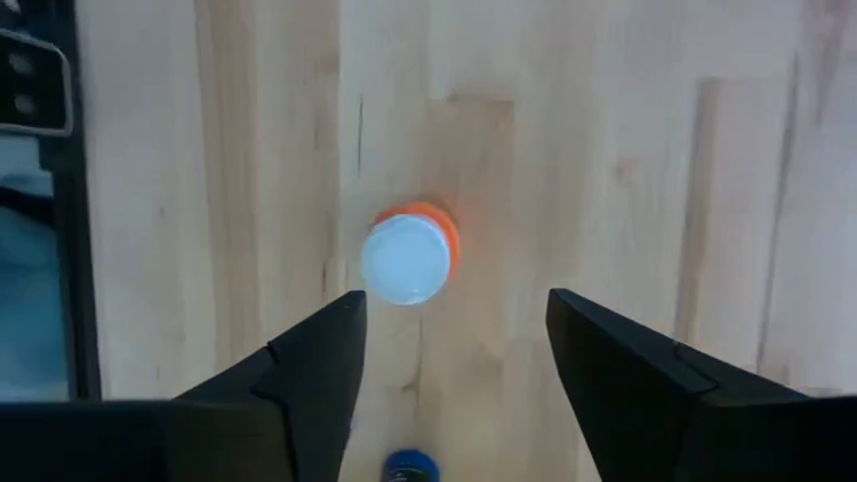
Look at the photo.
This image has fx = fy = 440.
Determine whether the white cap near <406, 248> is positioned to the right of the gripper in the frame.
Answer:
Nope
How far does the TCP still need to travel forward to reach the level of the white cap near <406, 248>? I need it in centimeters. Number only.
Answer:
2.6
